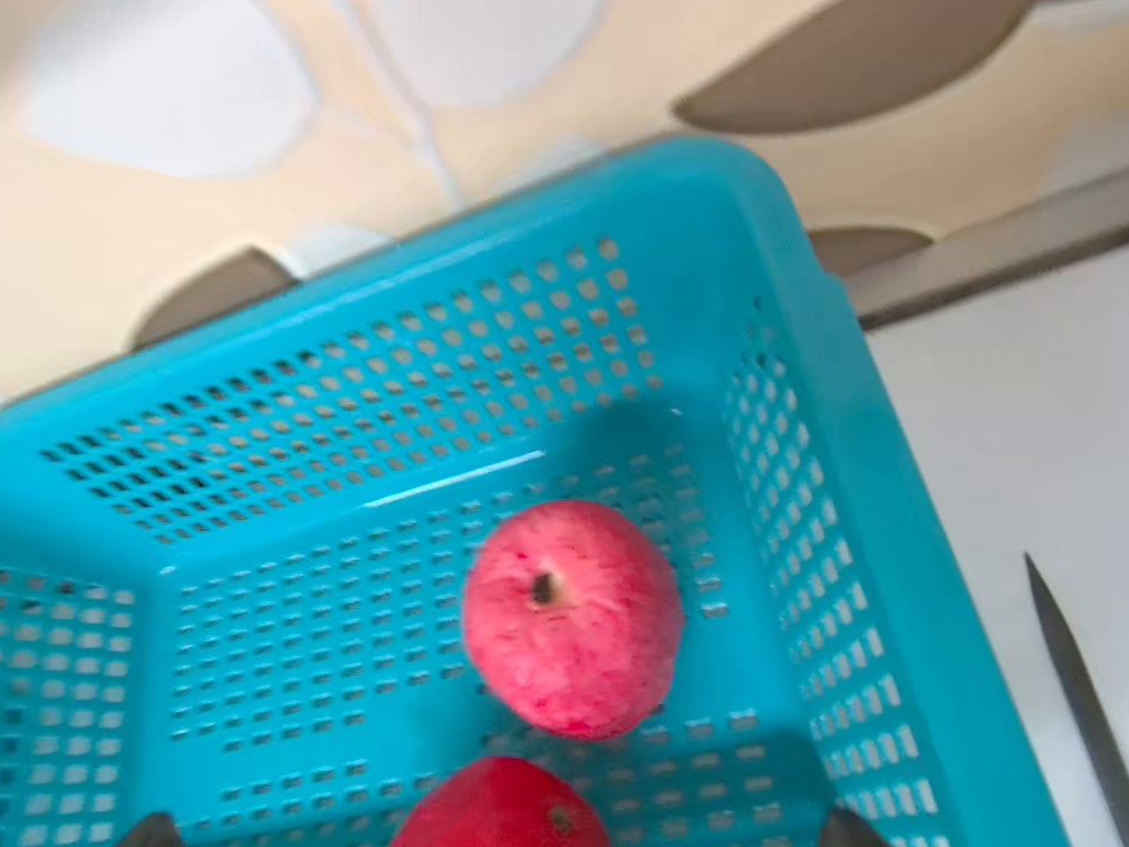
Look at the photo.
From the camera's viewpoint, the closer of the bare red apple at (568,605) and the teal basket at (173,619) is the bare red apple.
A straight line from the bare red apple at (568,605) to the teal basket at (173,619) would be 23.1 cm long.
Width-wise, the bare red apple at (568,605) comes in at 6.6 cm.
